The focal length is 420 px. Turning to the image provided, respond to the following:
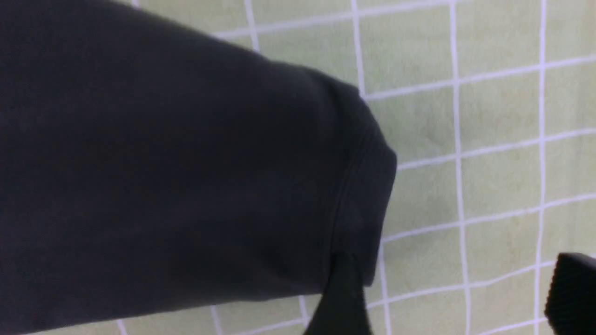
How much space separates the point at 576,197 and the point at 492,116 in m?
0.074

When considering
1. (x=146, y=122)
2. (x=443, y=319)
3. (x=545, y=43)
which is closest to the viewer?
(x=146, y=122)

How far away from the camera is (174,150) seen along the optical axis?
183 mm

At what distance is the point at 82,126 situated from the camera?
6.98 inches

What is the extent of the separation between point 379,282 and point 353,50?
0.412 ft

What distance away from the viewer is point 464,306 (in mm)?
250

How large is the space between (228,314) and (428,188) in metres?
0.125

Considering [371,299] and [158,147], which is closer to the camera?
[158,147]

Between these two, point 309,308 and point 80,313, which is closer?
point 80,313

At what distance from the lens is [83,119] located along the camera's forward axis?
0.177 metres

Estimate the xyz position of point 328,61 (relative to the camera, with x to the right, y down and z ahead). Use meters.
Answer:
(0.010, -0.053, 0.199)

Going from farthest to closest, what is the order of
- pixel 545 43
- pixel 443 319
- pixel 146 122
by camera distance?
pixel 443 319 > pixel 545 43 > pixel 146 122

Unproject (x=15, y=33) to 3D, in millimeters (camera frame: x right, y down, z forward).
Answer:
(-117, -57, 170)

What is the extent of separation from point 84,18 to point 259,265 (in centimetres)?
12.9

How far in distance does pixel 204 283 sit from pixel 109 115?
87 mm

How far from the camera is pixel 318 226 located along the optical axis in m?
0.195

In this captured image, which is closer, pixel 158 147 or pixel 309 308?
pixel 158 147

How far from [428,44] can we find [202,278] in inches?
6.13

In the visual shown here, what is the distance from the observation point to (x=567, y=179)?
0.237 m

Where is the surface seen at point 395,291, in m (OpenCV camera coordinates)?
(0.050, 0.066, 0.239)

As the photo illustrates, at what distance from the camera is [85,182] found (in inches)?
7.19

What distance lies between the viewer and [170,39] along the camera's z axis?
0.178 meters

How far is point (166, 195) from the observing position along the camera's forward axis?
0.617ft
